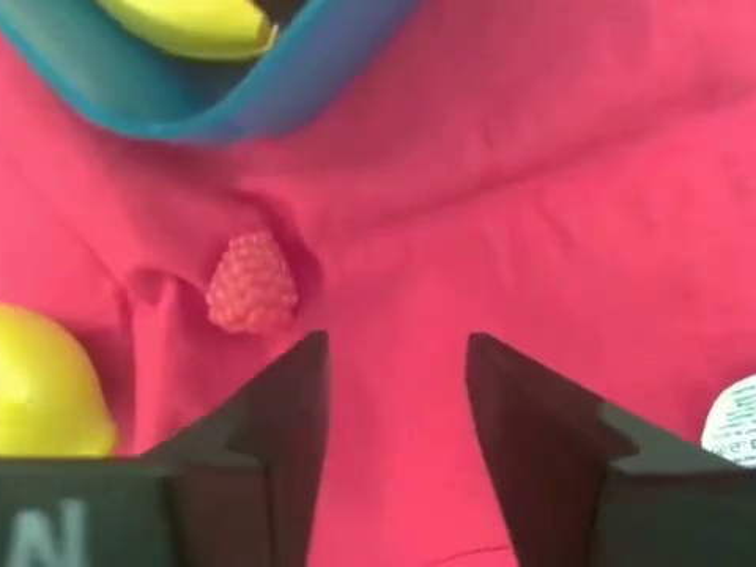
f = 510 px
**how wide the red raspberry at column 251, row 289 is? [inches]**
0.9 inches

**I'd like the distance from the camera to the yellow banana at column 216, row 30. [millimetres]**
114 millimetres

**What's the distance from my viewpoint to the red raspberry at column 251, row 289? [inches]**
5.3 inches

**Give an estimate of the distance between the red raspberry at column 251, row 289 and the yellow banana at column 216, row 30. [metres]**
0.062 metres

